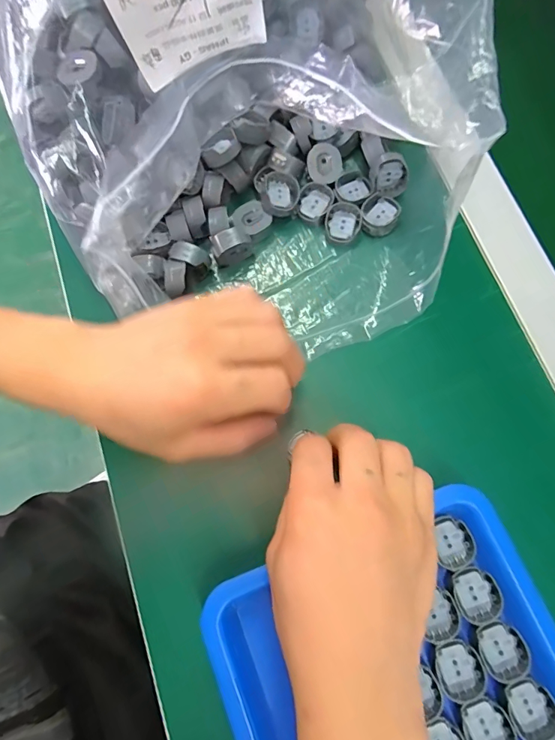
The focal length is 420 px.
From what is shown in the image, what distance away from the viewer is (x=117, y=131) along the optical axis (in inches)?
10.64

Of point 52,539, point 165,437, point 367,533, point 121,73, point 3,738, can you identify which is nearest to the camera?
point 367,533

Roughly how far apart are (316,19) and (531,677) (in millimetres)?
445

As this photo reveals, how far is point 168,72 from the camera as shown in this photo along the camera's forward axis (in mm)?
264

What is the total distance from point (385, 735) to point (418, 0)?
383 mm

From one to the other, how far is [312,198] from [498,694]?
1.067ft

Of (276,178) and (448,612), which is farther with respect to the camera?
(276,178)

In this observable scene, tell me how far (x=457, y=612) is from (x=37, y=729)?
248 millimetres

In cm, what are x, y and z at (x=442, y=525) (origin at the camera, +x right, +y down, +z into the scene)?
(9.7, 9.1, 24.8)

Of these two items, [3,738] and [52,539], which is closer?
[3,738]

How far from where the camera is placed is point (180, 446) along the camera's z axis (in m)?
0.22

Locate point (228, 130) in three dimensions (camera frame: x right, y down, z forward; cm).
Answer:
(-3.4, -16.4, 29.0)

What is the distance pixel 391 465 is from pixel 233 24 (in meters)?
0.27

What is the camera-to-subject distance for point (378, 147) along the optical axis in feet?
0.98

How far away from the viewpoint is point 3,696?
229mm

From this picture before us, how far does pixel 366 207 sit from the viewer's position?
304 millimetres

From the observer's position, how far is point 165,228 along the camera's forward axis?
29.5 centimetres

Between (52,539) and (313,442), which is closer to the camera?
(313,442)

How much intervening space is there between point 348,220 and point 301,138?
6.9cm

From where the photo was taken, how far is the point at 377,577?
0.578 feet

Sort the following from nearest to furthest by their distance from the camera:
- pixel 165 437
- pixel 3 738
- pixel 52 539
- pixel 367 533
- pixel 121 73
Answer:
pixel 367 533
pixel 165 437
pixel 3 738
pixel 121 73
pixel 52 539

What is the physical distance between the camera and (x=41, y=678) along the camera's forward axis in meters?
0.25

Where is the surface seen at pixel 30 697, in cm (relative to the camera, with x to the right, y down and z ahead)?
(-14.1, 18.7, 24.1)
